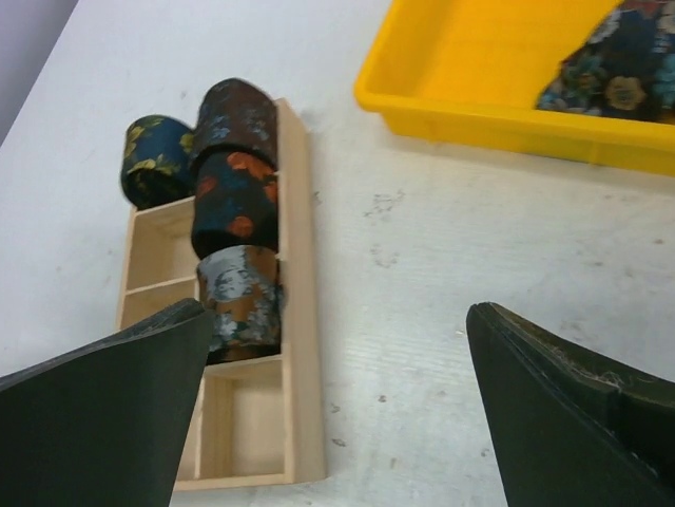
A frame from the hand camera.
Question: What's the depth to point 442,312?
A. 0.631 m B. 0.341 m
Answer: B.

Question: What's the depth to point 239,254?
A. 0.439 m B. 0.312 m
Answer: B.

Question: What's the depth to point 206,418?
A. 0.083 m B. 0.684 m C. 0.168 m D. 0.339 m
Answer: D.

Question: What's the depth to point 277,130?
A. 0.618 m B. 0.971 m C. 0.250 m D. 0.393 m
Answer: D.

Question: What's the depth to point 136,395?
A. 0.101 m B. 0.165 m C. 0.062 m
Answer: A.

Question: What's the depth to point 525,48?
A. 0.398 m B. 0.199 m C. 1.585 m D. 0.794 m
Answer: A.

